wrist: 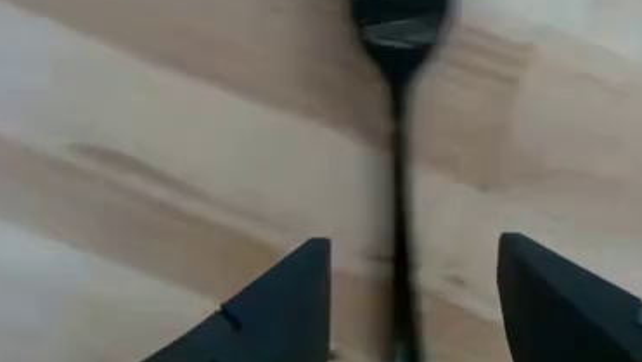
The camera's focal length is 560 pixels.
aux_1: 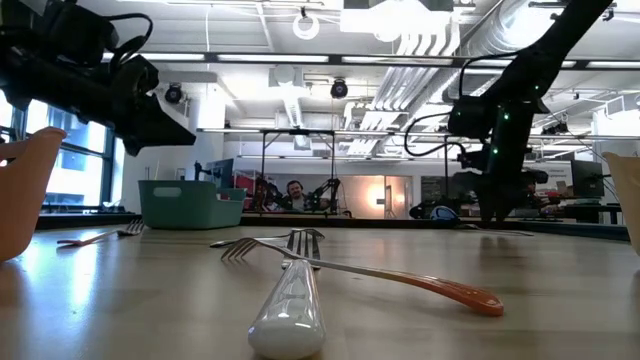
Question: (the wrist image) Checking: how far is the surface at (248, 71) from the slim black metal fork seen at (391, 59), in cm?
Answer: 3.4 centimeters

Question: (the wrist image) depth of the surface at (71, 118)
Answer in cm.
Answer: 13.0 centimeters

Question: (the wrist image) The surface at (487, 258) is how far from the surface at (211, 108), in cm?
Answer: 7.4 centimeters

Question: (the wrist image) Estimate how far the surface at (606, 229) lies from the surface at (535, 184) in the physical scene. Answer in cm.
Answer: 2.1 centimeters

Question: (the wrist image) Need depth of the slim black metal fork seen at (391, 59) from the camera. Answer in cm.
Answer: 13.0 centimeters

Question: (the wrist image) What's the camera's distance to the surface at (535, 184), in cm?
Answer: 13.4 centimeters

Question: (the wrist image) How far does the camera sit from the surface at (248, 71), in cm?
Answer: 13.1 centimeters

